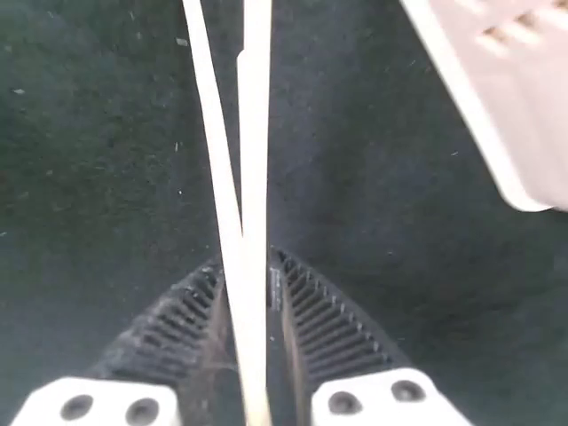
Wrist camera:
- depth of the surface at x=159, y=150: 16.0 cm
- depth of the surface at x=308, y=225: 17.1 cm
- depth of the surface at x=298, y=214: 17.0 cm
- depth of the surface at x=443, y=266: 18.1 cm
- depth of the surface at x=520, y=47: 12.3 cm
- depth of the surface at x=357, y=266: 17.7 cm
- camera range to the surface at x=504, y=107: 14.9 cm
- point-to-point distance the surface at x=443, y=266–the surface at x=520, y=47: 9.5 cm
